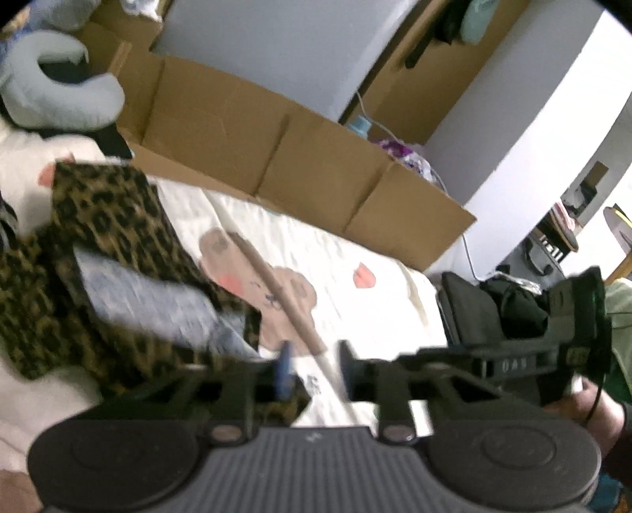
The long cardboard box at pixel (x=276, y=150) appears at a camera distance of 529 millimeters.
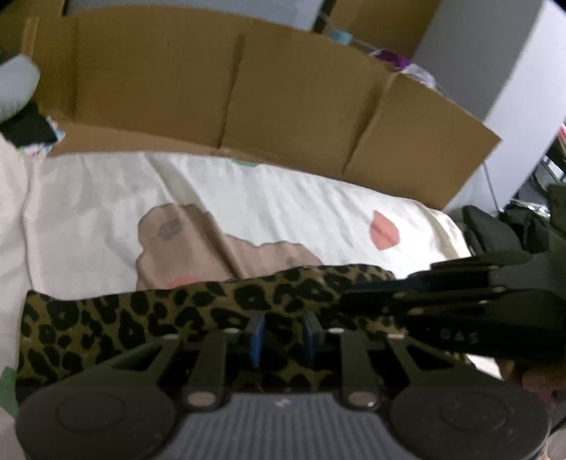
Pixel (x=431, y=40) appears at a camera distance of 452 millimeters.
